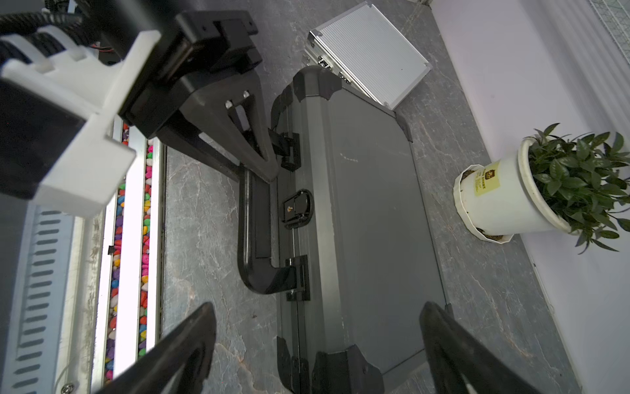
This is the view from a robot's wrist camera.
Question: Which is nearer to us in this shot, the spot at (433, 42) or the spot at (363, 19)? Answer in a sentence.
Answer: It's the spot at (363, 19).

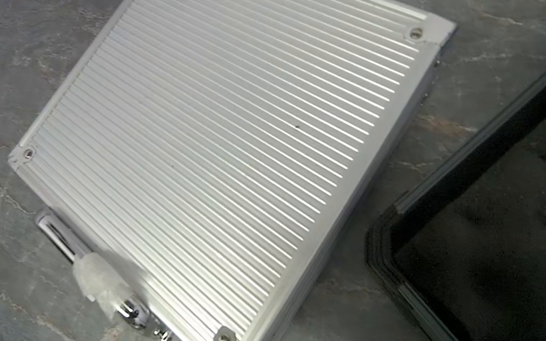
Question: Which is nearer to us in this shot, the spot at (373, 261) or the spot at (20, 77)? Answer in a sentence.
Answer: It's the spot at (373, 261).

